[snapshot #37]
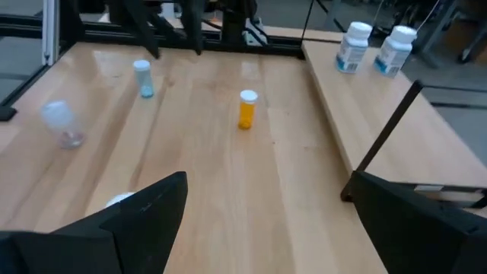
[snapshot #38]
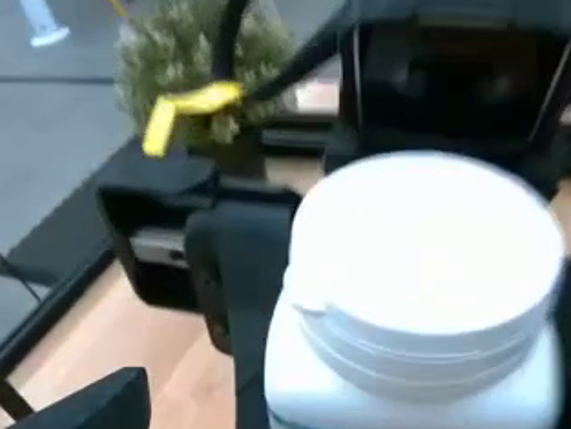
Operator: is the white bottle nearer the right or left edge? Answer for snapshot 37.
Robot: right
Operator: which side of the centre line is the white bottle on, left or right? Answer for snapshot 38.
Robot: right
